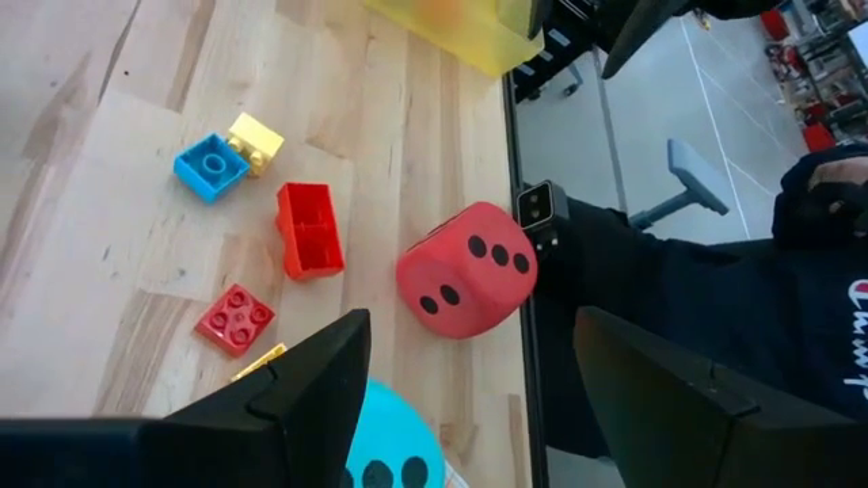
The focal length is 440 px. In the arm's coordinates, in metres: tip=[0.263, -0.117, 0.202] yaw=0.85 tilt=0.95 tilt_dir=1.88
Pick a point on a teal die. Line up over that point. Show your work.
Teal die: at (387, 454)
Spot straight below the gripper: (251, 394)
Offset right in the image: about 0.054 m
Offset up in the image: about -0.033 m
Image right, in the arm's axes = (cos(yaw), sin(yaw)) = (cos(0.85), sin(0.85)) = (0.660, 0.751)
Image up, in the arm's axes = (-sin(yaw), cos(yaw)) = (-0.751, 0.660)
Move = offset right * image right + offset up * image up = 0.054 * (0.660, 0.751) + (-0.033) * (-0.751, 0.660) = (0.060, 0.019) m
Target = tip + move = (0.263, -0.117) + (0.060, 0.019) = (0.323, -0.098) m
Length of the move = sqrt(0.060^2 + 0.019^2) = 0.063 m
Lined up before moving (within 0.02 m)? 0.063 >= 0.02, so no
